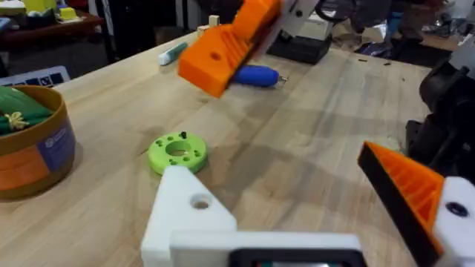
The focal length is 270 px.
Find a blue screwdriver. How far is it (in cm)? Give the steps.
Position in the image: (255, 76)
Edge pixels: (255, 86), (257, 65)
Apparent size = sqrt((257 - 255)**2 + (86 - 65)**2) = 21 px
True size ~ 4.7 cm
Distance = focal length * true size / apparent size = 270 * 4.7 / 21 = 60.4 cm
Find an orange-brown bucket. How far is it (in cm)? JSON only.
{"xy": [30, 148], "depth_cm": 31.3}
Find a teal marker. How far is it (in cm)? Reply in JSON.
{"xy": [172, 53], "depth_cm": 73.0}
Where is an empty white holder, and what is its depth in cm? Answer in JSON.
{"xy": [188, 215], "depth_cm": 12.6}
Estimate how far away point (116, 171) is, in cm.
39.3
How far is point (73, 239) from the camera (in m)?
0.305
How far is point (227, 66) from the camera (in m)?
0.203
